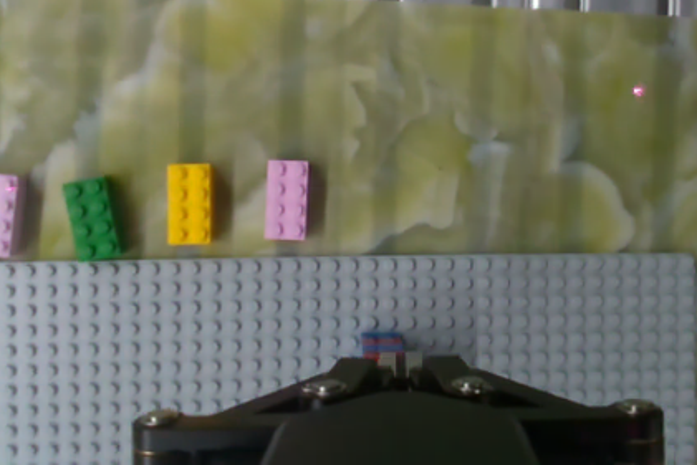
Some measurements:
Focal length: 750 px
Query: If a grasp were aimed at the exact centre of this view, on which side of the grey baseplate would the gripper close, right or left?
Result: right
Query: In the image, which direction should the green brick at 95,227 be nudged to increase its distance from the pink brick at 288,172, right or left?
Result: left
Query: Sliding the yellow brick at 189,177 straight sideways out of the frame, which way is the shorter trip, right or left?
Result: left
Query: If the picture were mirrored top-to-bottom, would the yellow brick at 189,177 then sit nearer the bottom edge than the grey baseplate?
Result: yes
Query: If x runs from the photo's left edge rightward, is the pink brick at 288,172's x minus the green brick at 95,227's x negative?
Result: no
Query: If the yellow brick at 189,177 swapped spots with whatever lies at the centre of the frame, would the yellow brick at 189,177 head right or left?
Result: right
